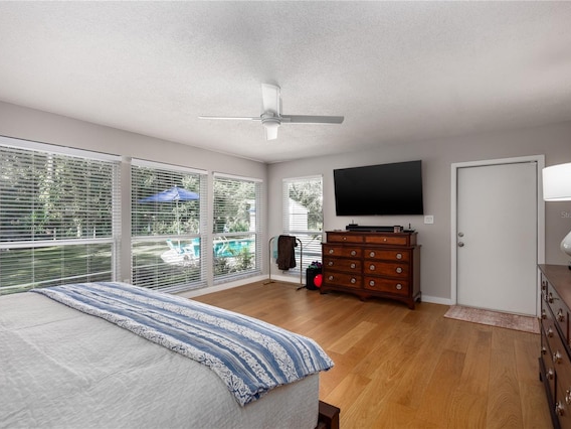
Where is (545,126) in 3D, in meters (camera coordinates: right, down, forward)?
(3.16, -1.07, 3.82)

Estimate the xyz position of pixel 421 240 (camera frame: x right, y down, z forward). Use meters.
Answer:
(2.04, 0.39, 4.65)

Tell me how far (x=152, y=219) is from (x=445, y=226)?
419 cm

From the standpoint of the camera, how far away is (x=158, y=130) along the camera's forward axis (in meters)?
3.92

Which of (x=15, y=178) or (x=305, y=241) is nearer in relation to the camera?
(x=15, y=178)

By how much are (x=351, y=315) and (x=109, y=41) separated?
3.69 metres

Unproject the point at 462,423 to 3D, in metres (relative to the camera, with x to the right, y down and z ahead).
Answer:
(1.08, 1.28, 1.90)

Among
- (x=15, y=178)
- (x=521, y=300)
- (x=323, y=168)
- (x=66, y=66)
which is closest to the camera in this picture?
(x=66, y=66)

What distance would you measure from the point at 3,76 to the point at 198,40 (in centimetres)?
177

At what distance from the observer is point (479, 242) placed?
13.9 ft

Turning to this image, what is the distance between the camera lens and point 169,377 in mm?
1036

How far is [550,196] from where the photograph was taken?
6.63 feet

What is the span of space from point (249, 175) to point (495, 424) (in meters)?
4.85

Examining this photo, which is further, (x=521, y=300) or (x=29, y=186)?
(x=521, y=300)

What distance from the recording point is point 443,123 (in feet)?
12.2

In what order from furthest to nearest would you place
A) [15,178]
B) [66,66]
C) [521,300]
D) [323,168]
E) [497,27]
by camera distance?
1. [323,168]
2. [521,300]
3. [15,178]
4. [66,66]
5. [497,27]

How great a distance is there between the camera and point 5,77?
2406 mm

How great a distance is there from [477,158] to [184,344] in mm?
4424

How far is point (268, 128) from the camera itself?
272cm

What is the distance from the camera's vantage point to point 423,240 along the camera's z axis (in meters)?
4.63

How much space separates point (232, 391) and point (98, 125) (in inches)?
148

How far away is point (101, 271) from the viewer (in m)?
3.72
